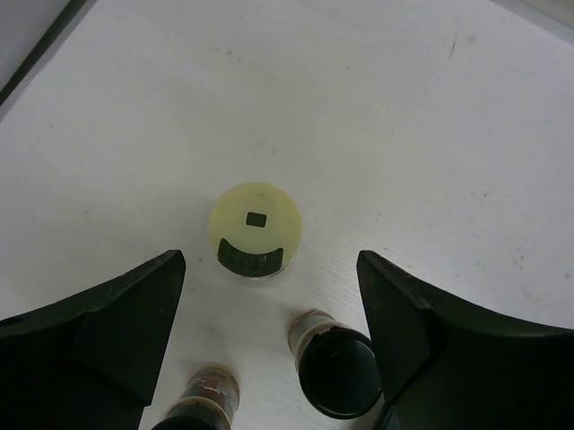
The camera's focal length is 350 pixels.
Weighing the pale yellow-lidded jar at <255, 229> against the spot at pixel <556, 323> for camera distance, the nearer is the pale yellow-lidded jar at <255, 229>.
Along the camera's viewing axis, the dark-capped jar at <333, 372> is 16.3cm out.
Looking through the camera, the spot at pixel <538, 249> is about 28.8cm away.
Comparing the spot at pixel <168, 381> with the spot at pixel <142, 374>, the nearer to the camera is the spot at pixel <142, 374>.
